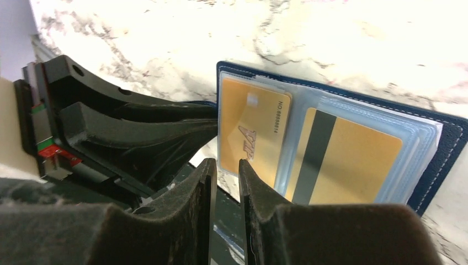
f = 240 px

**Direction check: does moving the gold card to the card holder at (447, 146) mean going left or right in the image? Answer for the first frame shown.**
right

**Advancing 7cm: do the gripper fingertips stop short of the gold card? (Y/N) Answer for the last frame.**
N

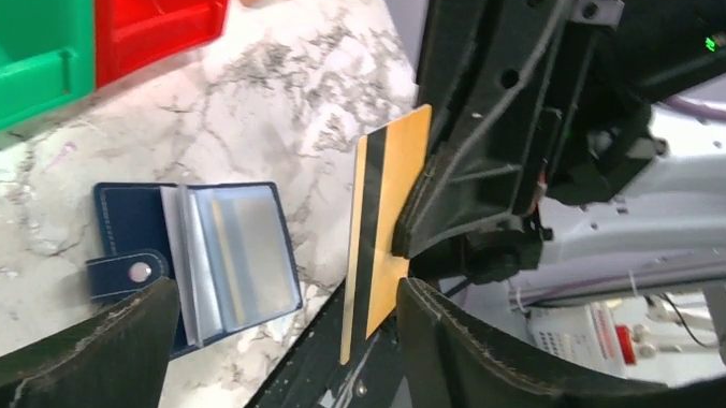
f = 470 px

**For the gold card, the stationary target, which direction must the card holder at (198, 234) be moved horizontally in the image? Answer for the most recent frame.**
right

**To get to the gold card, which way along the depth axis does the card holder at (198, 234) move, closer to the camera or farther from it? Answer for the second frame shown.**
closer

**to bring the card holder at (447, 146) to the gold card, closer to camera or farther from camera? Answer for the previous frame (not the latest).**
farther

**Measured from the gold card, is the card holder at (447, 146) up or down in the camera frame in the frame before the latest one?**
down

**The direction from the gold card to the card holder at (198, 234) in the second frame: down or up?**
down

